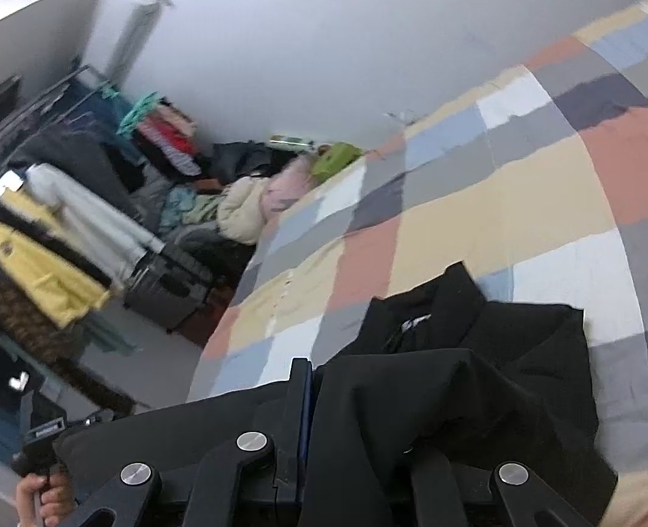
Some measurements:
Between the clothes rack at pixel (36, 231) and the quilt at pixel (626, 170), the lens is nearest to the quilt.
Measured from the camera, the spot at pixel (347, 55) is 1.84 metres away.
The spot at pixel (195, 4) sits 1.73 metres from the camera.
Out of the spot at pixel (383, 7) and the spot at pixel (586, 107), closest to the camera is the spot at pixel (586, 107).
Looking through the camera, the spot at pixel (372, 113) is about 2.09 metres away.
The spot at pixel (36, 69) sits 1.69 metres from the camera.
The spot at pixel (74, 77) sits 1.85 metres from the camera.
